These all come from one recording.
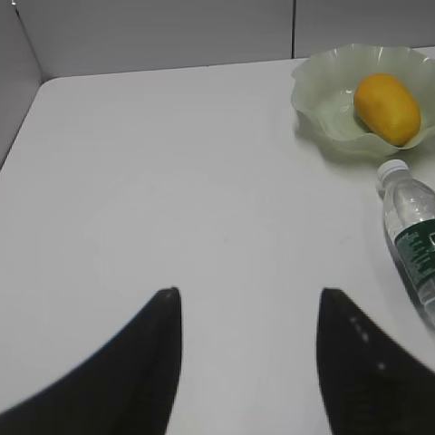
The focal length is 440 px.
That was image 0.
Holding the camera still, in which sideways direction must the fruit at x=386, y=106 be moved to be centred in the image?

left

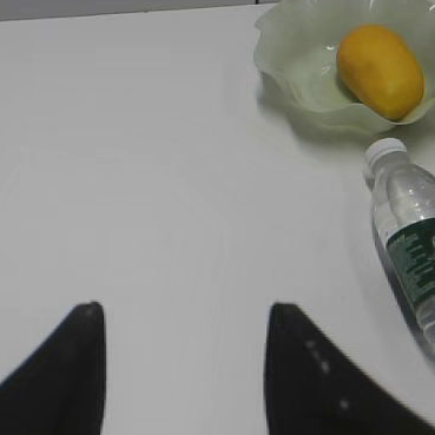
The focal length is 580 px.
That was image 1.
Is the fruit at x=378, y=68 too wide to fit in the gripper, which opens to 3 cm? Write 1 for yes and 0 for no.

1

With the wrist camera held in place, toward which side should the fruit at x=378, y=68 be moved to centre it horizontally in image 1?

left

